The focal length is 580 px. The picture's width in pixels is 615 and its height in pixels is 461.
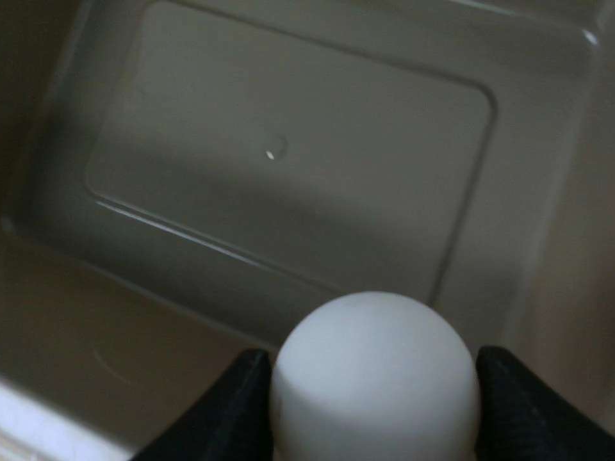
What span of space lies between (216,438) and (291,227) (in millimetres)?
174

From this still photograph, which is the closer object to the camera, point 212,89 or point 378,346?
point 378,346

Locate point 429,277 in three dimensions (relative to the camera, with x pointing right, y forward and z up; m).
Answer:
(0.050, 0.235, -0.019)

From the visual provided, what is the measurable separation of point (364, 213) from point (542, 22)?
108 millimetres

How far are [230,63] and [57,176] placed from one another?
0.101 m

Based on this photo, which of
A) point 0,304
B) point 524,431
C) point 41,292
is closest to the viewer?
point 524,431

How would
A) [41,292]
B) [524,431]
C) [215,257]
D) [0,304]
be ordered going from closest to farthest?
[524,431], [0,304], [41,292], [215,257]

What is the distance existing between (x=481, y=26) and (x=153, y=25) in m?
0.155

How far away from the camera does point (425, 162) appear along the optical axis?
243 mm

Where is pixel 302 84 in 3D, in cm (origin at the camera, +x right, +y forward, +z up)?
(-0.2, 26.4, 6.6)

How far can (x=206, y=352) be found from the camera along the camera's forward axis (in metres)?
0.226

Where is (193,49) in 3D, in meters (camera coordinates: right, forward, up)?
(-0.053, 0.282, 0.085)

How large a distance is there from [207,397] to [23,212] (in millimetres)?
235

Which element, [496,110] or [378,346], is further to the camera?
[496,110]

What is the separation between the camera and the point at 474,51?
9.58 inches

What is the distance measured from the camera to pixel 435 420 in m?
0.093

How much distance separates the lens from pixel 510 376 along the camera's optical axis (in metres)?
0.096

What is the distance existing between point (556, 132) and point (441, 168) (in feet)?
0.157

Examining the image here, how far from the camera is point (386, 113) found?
25.0cm

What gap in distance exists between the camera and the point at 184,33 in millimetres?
285

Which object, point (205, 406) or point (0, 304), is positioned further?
point (0, 304)

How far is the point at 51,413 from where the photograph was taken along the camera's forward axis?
0.552 ft

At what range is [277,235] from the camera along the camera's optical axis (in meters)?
0.256
